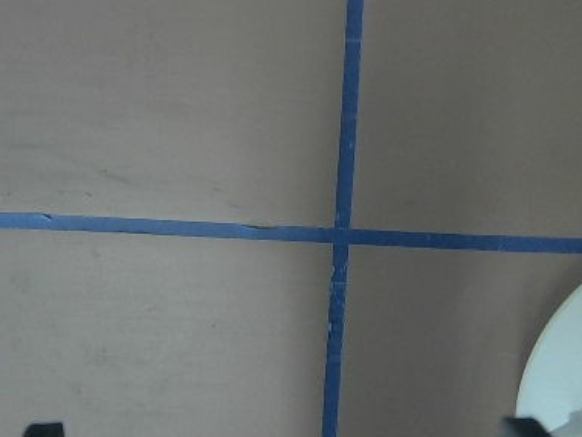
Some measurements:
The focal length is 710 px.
Give me the range from the camera to the surface at column 564, row 219.
~45.3 centimetres
Distance of the surface at column 66, row 402 from camera < 30 centimetres?
No
What is the depth value of the surface at column 260, row 126?
~43.8 centimetres
